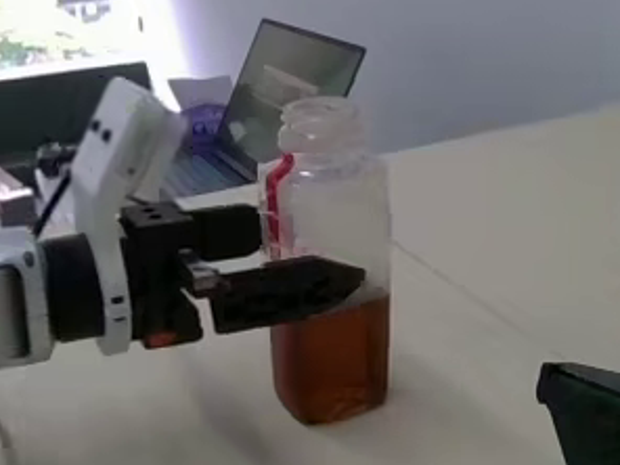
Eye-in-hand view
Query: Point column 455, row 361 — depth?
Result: Roughly 467 millimeters
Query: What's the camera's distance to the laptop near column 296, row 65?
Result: Roughly 1113 millimeters
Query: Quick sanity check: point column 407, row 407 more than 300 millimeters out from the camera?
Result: Yep
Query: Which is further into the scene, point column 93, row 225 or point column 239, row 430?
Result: Point column 239, row 430
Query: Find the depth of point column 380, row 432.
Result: Roughly 410 millimeters
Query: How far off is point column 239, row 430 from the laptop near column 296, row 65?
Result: Roughly 769 millimeters
